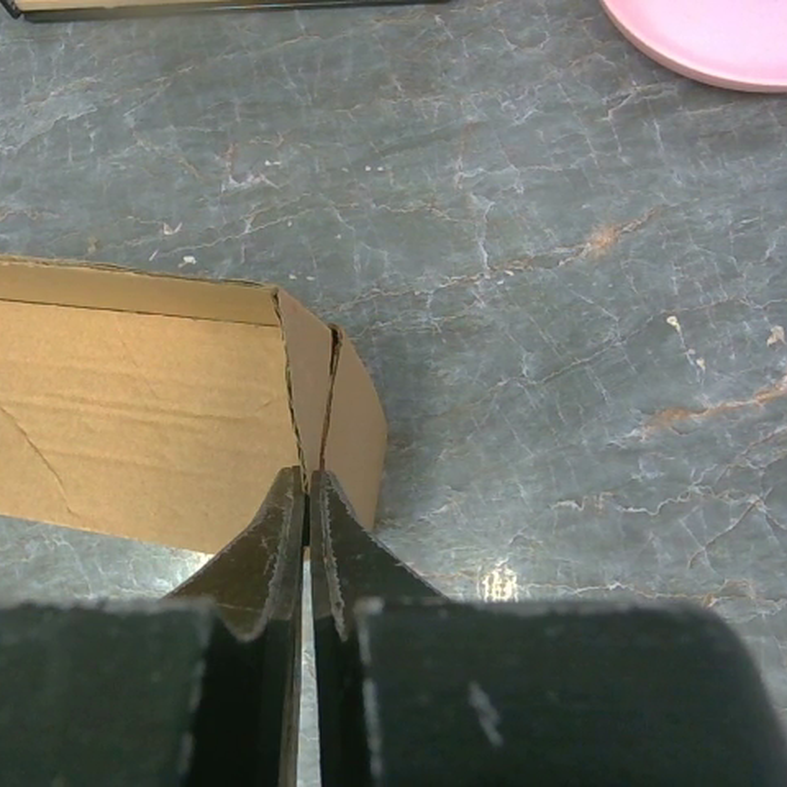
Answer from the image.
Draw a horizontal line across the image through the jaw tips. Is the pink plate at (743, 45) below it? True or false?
False.

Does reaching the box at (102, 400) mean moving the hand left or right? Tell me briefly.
left

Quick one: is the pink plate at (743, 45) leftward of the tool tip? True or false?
False

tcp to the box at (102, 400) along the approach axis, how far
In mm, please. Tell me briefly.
Looks like 31 mm.

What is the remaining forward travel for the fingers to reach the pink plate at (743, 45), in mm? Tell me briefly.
The pink plate at (743, 45): 280 mm.

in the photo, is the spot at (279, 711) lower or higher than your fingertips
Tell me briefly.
In the photo, the spot at (279, 711) appears lower than the fingertips.

